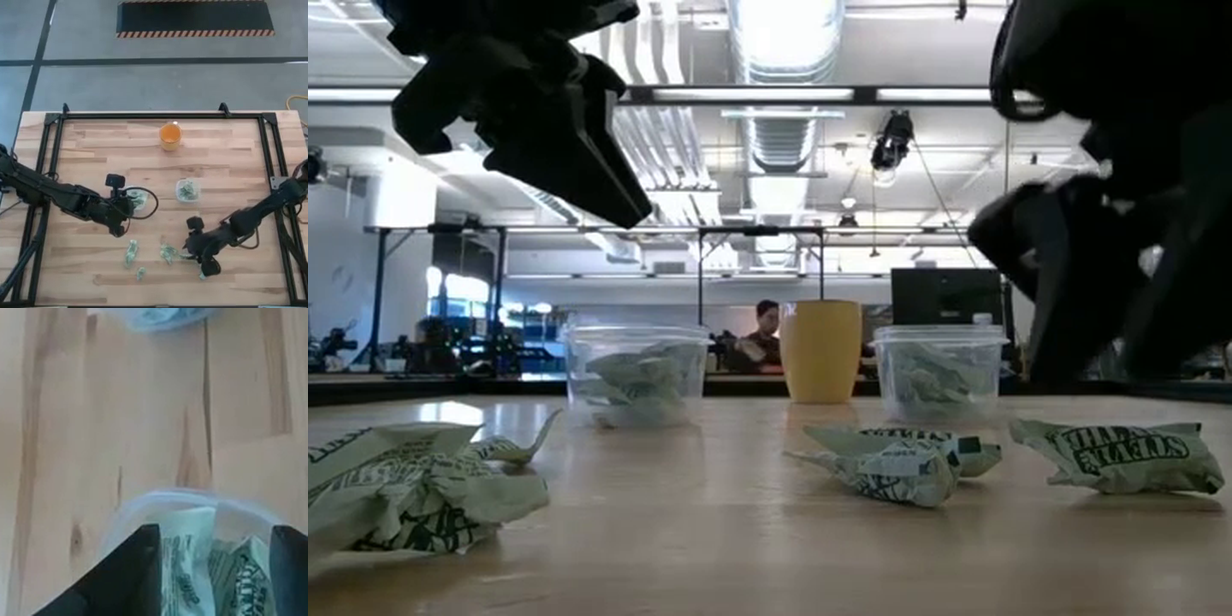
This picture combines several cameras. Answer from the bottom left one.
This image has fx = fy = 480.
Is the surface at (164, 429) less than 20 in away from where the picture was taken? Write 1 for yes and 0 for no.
1
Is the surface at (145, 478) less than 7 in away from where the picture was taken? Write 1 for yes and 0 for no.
0
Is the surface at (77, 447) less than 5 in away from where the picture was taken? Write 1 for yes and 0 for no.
0
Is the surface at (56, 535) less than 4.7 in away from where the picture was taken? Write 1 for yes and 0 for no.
0
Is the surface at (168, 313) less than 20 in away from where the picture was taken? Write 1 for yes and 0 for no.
1
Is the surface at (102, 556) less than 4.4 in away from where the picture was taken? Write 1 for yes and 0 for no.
0
